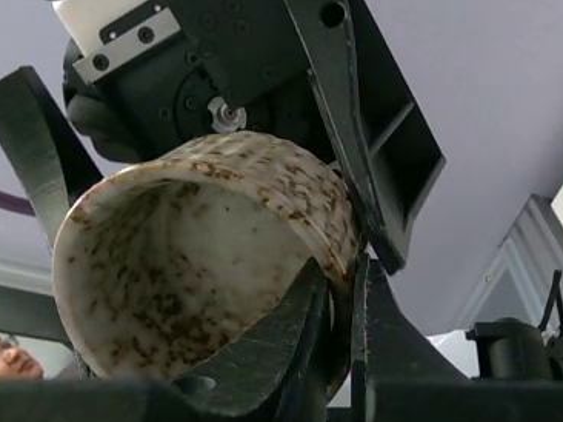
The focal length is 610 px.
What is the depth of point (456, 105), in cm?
72.4
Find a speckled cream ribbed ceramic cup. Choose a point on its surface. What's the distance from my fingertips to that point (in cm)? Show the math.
Where the fingertips would meet: pixel (345, 268), depth ≈ 14.9 cm
Speckled cream ribbed ceramic cup: pixel (179, 250), depth ≈ 17.1 cm
Forward = object depth - fingertip depth = 17.1 - 14.9 = 2.2 cm
Right of the fingertips ≈ -4.8 cm
Down from the fingertips ≈ -0.2 cm
Straight-line distance = √(forward² + right² + down²) = √(2.2² + (-4.8)² + (-0.2)²) = 5.3 cm
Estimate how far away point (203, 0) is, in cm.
20.7
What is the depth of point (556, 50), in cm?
69.4
